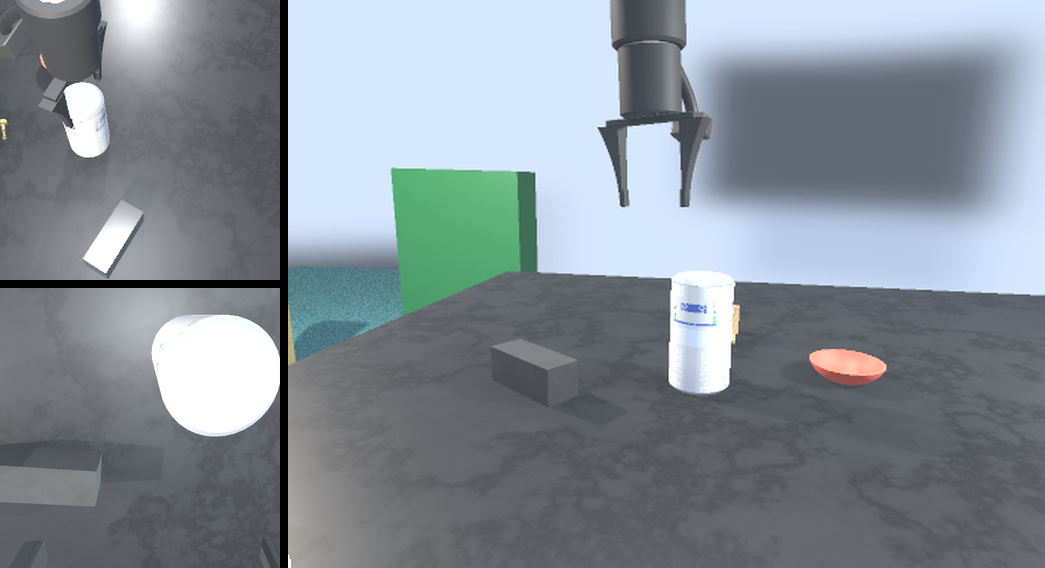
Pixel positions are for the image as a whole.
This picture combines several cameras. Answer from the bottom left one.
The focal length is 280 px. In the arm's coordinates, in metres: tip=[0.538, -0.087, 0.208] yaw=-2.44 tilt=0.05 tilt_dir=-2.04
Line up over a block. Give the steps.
Block: pixel (41, 475)
Spot straight below the gripper: (145, 391)
Offset right in the image: about -0.094 m
Offset up in the image: about -0.066 m
Image right, in the arm's axes = (cos(yaw), sin(yaw)) = (cos(-2.44), sin(-2.44)) = (-0.764, -0.645)
Image up, in the arm's axes = (-sin(yaw), cos(yaw)) = (0.645, -0.764)
Move = offset right * image right + offset up * image up = -0.094 * (-0.764, -0.645) + (-0.066) * (0.645, -0.764) = (0.029, 0.111) m
New position = tip + move = (0.538, -0.087) + (0.029, 0.111) = (0.567, 0.024) m
Distance to move = sqrt(0.029^2 + 0.111^2) = 0.115 m
Lined up before the move (within 0.02 m)? 0.115 >= 0.02, so no
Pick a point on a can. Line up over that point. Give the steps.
Can: pixel (215, 372)
Spot straight below the gripper: (145, 391)
Offset right in the image: about 0.035 m
Offset up in the image: about 0.042 m
Image right, in the arm's axes = (cos(yaw), sin(yaw)) = (cos(-2.44), sin(-2.44)) = (-0.764, -0.645)
Image up, in the arm's axes = (-sin(yaw), cos(yaw)) = (0.645, -0.764)
Move = offset right * image right + offset up * image up = 0.035 * (-0.764, -0.645) + 0.042 * (0.645, -0.764) = (0.000, -0.055) m
New position = tip + move = (0.538, -0.087) + (0.000, -0.055) = (0.538, -0.142) m
Distance to move = sqrt(0.000^2 + (-0.055)^2) = 0.055 m
Lined up before the move (within 0.02 m)? 0.055 >= 0.02, so no
